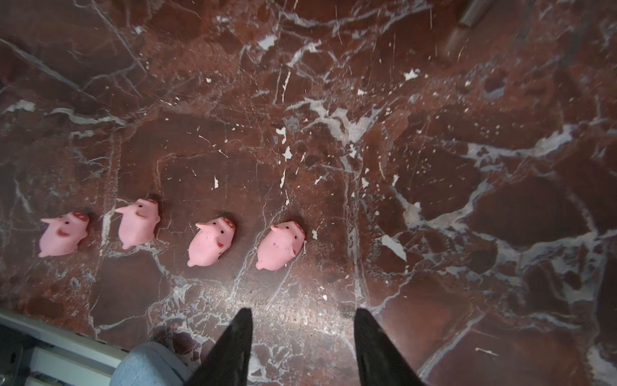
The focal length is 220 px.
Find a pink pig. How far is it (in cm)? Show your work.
Position in the image: (65, 231)
Endpoints: (61, 215), (65, 254)
Span in pixels = √((65 − 61)² + (254 − 215)²) = 39 px
Physical span ≈ 4.1 cm
Depth = focal length × physical span ÷ span in pixels = 220 × 4.1 ÷ 39 = 23.1 cm
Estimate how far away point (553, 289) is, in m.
0.179
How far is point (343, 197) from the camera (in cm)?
21.3
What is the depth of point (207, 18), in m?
0.260
